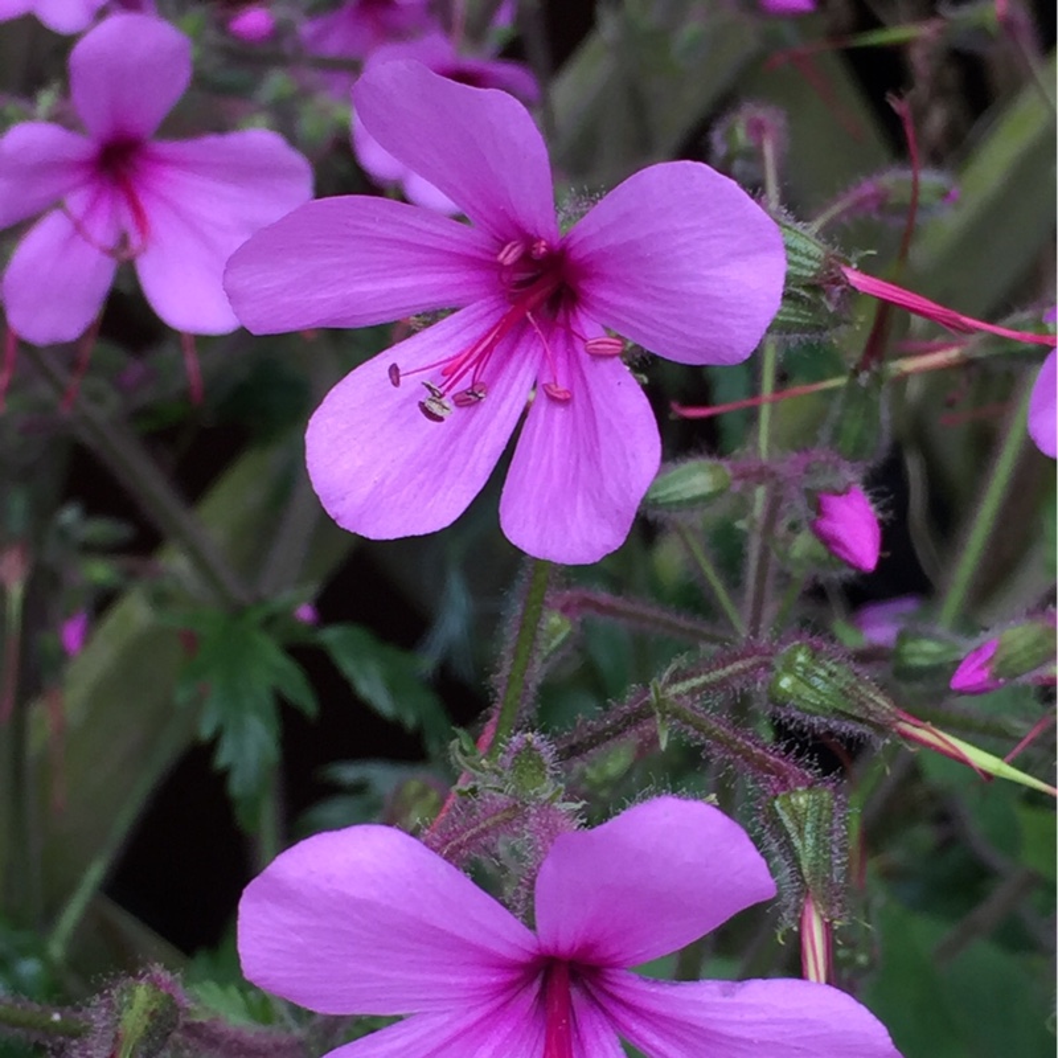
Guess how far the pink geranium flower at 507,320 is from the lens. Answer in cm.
13.6 cm
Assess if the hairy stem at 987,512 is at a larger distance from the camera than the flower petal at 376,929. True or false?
true
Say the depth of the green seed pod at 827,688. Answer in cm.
13.0 cm
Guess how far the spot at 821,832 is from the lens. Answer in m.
0.125 m
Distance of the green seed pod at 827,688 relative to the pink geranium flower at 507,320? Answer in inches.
1.3 in
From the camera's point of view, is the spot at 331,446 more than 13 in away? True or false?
false
